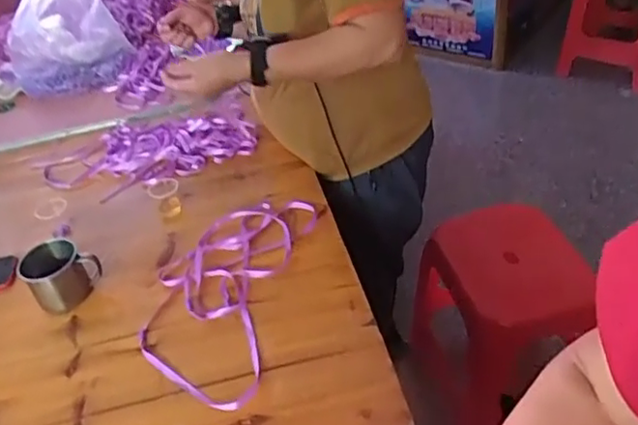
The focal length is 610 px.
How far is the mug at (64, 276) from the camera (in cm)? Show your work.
Opposite edges: (35, 300), (95, 255)
Physical span: about 11.1 cm
Apparent span = sqrt((95 - 35)^2 + (300 - 255)^2) = 75 px
Distance = focal length * physical span / apparent span = 610 * 11.1 / 75 = 90.3 cm
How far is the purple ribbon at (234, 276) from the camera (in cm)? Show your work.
Opposite edges: (296, 199), (219, 410)
Physical span: about 32.9 cm
Apparent span = sqrt((296 - 219)^2 + (410 - 199)^2) = 225 px
Distance = focal length * physical span / apparent span = 610 * 32.9 / 225 = 89.2 cm
